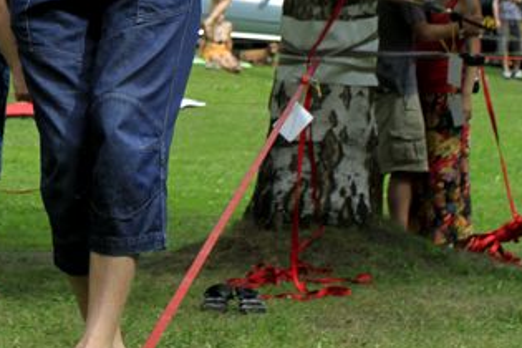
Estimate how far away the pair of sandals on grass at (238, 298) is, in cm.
978.1
